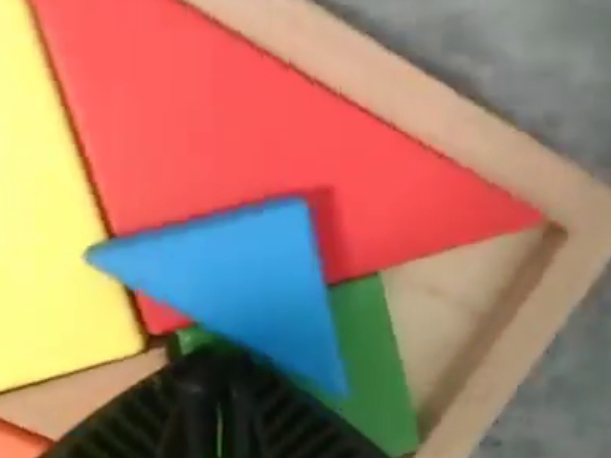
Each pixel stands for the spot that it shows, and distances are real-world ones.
distance from the point at <602, 430> to the point at <8, 287> is roughly 0.110 metres
The distance from the point at <557, 46> to the point at <169, 16> is 0.061 metres.
The point at <8, 287> sits 0.118 metres from the camera.
The point at <169, 16> appears at a camera distance of 0.108 metres.
